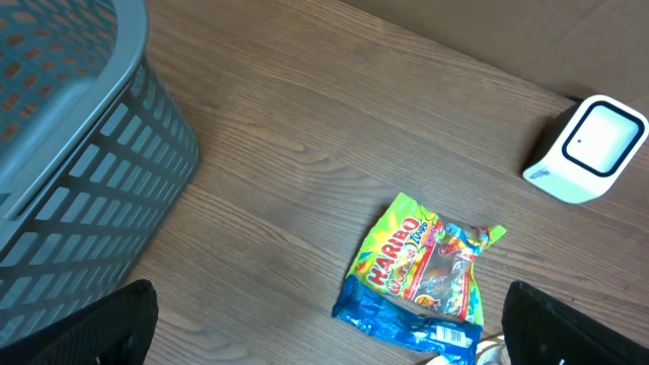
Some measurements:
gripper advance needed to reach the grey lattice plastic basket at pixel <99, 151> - 154 mm.
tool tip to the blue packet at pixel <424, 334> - 363 mm.
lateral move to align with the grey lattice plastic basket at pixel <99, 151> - Left: 165 mm.
